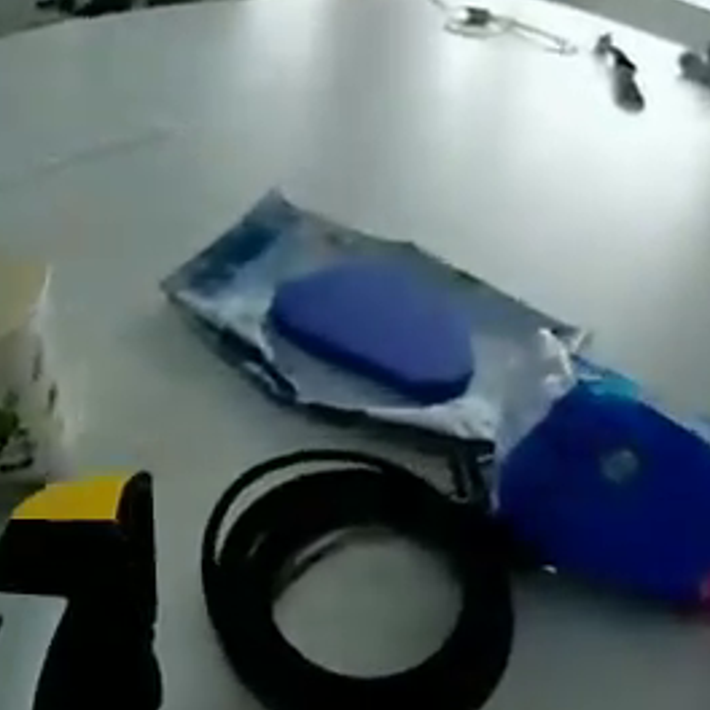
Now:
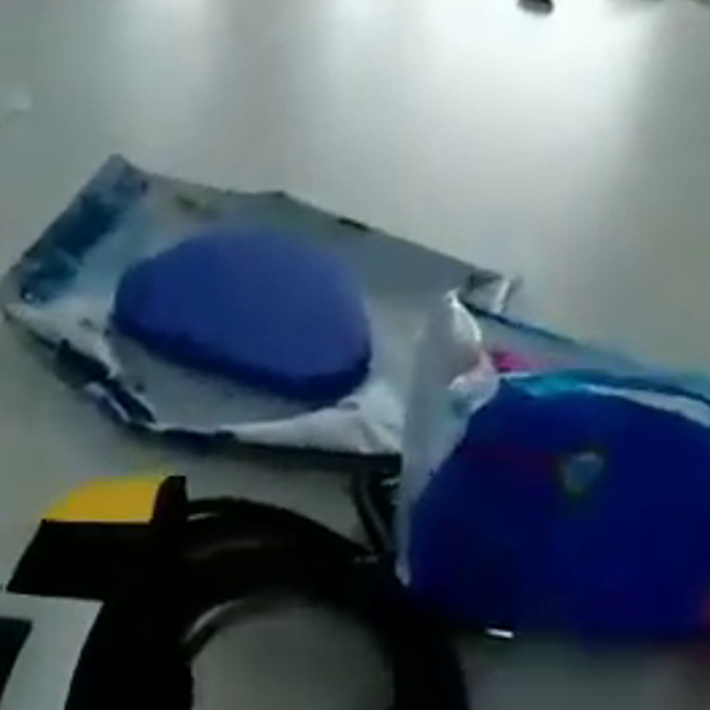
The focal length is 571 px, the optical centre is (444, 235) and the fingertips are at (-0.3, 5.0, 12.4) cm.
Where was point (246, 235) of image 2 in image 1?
[381, 271]
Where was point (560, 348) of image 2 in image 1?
[619, 381]
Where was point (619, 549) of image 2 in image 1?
[646, 519]
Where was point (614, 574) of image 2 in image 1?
[639, 536]
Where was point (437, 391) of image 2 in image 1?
[522, 401]
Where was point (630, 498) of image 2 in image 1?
[658, 493]
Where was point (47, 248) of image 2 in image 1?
[215, 256]
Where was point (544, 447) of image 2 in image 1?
[597, 441]
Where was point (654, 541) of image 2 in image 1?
[672, 519]
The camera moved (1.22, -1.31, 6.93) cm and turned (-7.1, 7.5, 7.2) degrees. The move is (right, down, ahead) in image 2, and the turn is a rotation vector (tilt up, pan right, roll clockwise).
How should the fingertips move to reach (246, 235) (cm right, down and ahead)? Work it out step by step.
Same point in image 1: (381, 271)
Lens distortion: too large to triangulate
Depth by eye ≈ 25.2 cm
Right of the camera ≈ -9.2 cm
Down from the camera ≈ 0.0 cm
From the fingertips = (right, down, depth) − fingertips = (-9.2, 0.0, 25.2) − (-0.3, 5.0, 12.4) = (-8.9, -5.0, 12.8) cm
Between the fingers? no
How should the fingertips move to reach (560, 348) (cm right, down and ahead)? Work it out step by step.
Same point in image 1: (619, 381)
Lens distortion: too large to triangulate
Depth by eye ≈ 19.9 cm
Right of the camera = (x − centre x) × depth / focal length = (560 − 444) × 19.9 / 571 = 4.0 cm
Down from the camera = (y − centre y) × depth / focal length = (348 − 235) × 19.9 / 571 = 3.9 cm
From the fingertips = (right, down, depth) − fingertips = (4.0, 3.9, 19.9) − (-0.3, 5.0, 12.4) = (4.3, -1.1, 7.5) cm
Between the fingers? no
